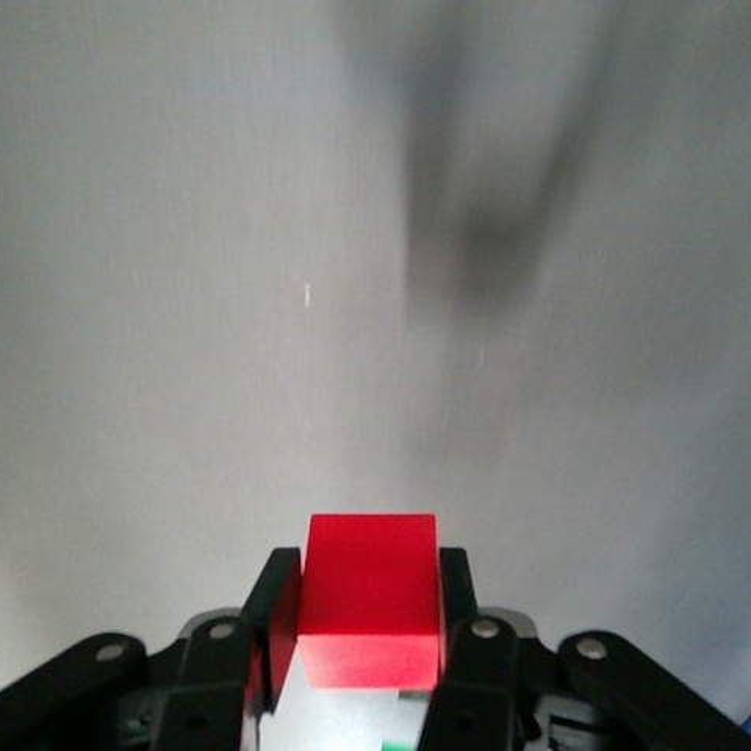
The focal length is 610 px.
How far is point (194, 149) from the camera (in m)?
0.189
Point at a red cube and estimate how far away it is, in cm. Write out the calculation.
Location: (371, 598)
Opposite edges: (369, 688), (371, 514)
Size in pixels = √((371 - 369)² + (688 - 514)²) = 174 px
Actual size ≈ 4.5 cm
Depth = focal length · actual size / size in pixels = 610 · 4.5 / 174 = 15.8 cm
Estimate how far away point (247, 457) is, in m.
0.283
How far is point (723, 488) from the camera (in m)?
0.269
